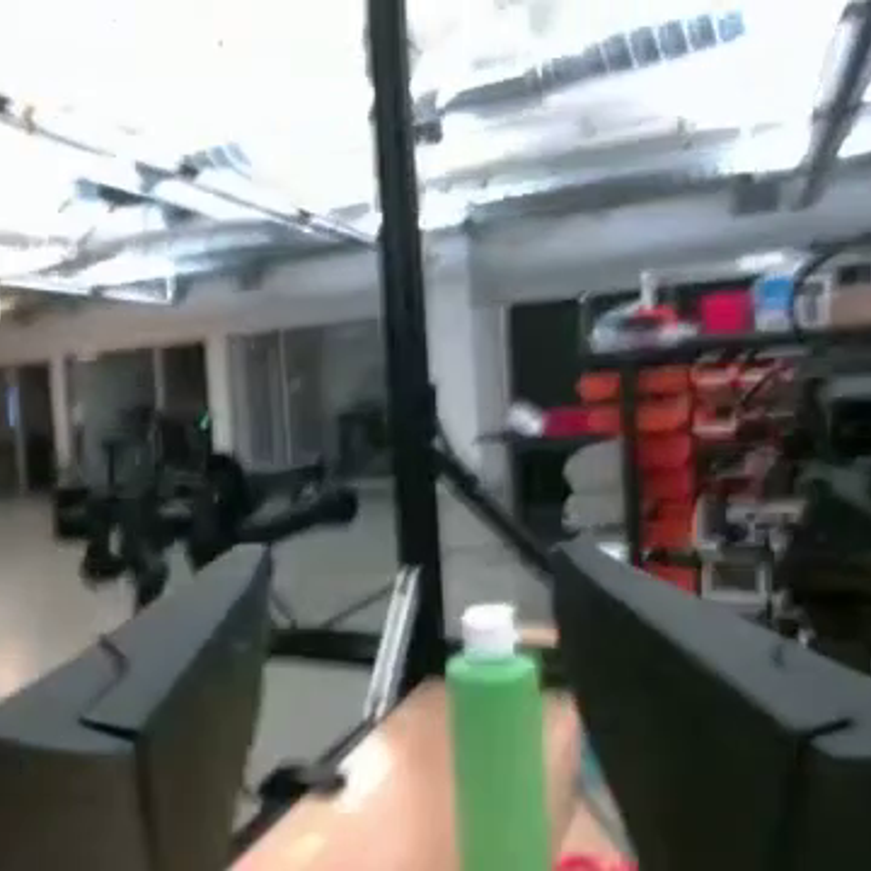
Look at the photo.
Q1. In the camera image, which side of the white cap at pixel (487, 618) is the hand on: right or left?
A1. left

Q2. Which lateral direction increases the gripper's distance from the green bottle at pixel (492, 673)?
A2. left

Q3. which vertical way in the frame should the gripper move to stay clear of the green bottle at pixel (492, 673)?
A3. up

